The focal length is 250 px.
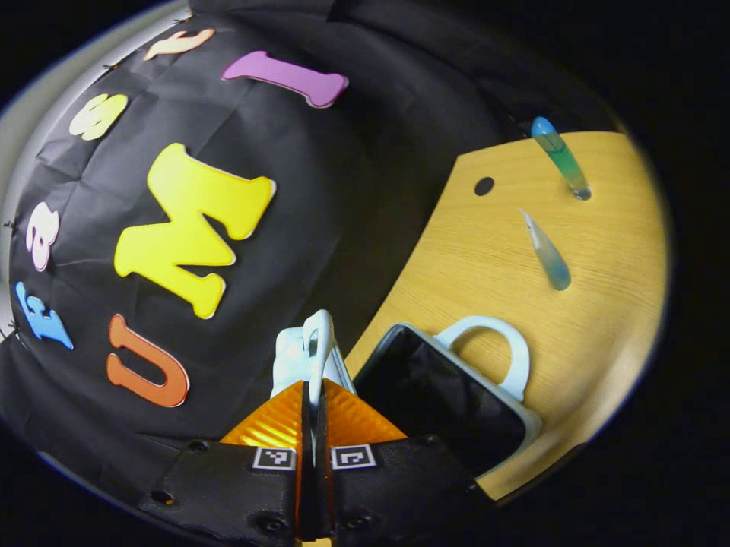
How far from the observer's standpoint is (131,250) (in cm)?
32.9

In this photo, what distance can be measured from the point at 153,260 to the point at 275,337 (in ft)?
1.058

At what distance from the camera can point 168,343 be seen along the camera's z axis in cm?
39.3

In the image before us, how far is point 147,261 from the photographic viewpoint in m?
0.348

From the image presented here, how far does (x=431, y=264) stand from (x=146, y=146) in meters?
0.691

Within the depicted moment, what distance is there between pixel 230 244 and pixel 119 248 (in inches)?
10.92

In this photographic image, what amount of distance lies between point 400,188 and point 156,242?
53.5 centimetres

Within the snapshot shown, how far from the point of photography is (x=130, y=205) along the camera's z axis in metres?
0.310

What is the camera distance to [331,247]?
0.468 metres

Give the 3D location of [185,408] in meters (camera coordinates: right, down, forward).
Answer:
(-0.455, 0.421, 0.423)

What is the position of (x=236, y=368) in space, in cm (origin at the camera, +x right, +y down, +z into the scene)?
(-27.8, 24.6, 45.3)

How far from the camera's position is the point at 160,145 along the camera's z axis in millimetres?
307

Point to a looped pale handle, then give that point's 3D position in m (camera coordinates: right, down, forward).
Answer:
(499, 346), at (0.189, 0.108, 0.284)

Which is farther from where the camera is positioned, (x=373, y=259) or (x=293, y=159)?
(x=373, y=259)

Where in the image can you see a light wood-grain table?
(591, 343)

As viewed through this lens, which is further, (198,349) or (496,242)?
(198,349)

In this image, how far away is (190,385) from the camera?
0.421 m

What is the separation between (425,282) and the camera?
482mm

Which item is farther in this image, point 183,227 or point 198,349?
point 198,349
